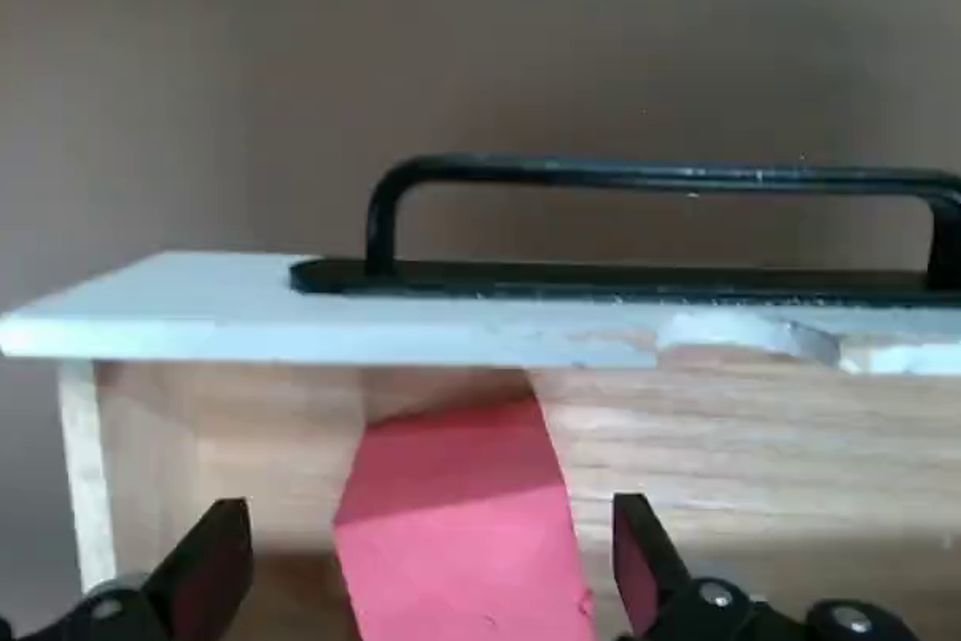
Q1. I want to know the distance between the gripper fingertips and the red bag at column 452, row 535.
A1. 1.4 centimeters

